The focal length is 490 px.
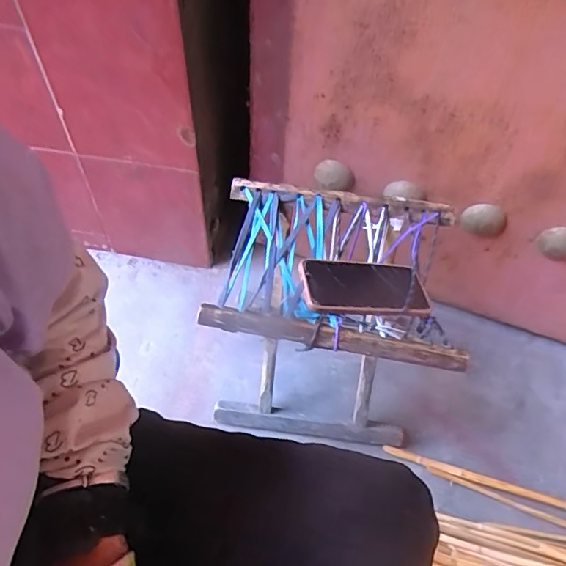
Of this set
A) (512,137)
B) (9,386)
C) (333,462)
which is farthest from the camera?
(512,137)

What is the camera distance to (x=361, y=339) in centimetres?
56.1

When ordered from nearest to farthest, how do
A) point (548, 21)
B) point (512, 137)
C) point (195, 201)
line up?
point (548, 21), point (512, 137), point (195, 201)

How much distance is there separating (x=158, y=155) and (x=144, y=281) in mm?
298

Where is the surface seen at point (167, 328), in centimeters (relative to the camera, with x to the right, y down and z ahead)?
(-21.7, 8.5, 92.7)

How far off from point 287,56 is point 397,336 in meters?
0.408

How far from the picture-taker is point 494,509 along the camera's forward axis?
0.777 metres

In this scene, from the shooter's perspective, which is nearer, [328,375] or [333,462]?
[333,462]

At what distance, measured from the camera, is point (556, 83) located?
1.824 ft

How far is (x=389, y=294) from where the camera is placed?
0.617m

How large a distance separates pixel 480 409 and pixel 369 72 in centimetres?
59.1

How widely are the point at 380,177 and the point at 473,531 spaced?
54.6 centimetres

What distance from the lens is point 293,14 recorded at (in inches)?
24.61

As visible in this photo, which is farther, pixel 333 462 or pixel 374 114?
pixel 374 114

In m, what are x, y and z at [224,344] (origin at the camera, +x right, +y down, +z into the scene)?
(-0.107, 0.113, 0.901)

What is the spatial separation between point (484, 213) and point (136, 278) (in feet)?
2.126

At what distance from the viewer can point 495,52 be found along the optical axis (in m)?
0.563

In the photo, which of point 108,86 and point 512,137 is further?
point 108,86

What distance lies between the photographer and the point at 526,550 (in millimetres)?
706

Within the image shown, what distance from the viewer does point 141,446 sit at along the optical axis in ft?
1.306

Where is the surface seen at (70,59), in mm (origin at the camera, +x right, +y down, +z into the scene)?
(-285, -299, 659)

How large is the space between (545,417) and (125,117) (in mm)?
853

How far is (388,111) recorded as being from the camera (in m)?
0.662
